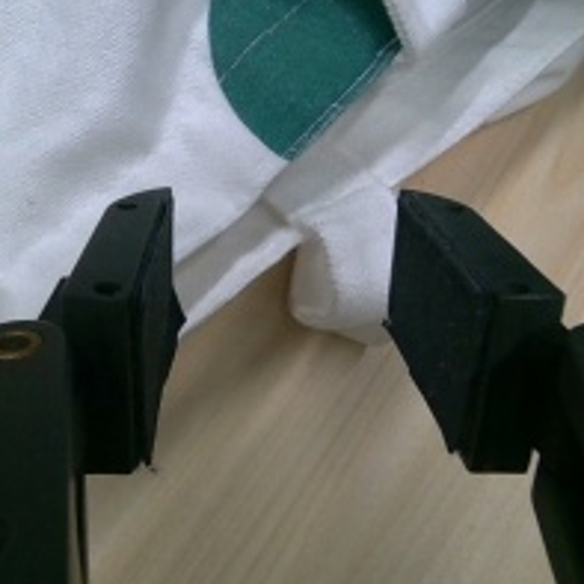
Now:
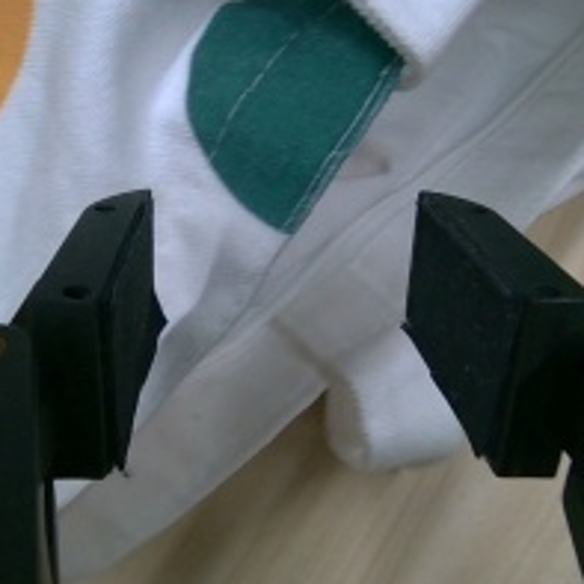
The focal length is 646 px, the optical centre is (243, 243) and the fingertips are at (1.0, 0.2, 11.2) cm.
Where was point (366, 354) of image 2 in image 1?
[337, 206]
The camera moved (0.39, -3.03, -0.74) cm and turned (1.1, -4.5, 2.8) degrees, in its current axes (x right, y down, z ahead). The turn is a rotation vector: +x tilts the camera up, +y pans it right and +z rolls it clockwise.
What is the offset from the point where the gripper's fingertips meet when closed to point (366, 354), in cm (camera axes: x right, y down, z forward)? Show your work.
Same point in image 1: (337, 206)
Lens distortion: small
With the camera's turn undone = (337, 206) rotated by (-1.1, 4.5, -2.8) degrees = (388, 212)
Parallax in y = 212 - 354 = -142 px
Pixels from centre = 212 - 243 = -31 px
Depth = (focal length × move down - pixels from centre × move ahead) / parallax = (646 × (-3.03) - (-31) × (-0.74)) / (-142) = (-1957.38 - 22.94) / (-142) = -1980.32 / (-142) = 13.9 cm
Right of the camera = (x - centre x) × depth / focal length = (366 - 243) × 13.9 / 646 = 2.6 cm
Down from the camera = (y - centre y) × depth / focal length = (354 - 243) × 13.9 / 646 = 2.4 cm
Offset = (right, down, depth) - fingertips = (2.6, 2.4, 13.9) - (1.0, 0.2, 11.2) = (1.6, 2.2, 2.7) cm
Between the fingers? no
